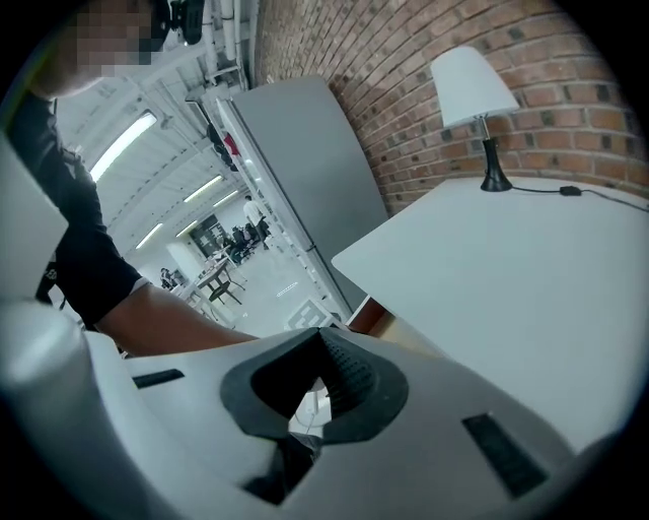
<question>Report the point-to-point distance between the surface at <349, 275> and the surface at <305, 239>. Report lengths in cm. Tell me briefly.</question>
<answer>The distance is about 46cm.</answer>
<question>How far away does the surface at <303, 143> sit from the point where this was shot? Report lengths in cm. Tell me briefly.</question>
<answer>About 62cm from the camera.</answer>
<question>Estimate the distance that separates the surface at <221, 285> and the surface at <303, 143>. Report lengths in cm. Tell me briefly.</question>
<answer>Roughly 236cm.</answer>
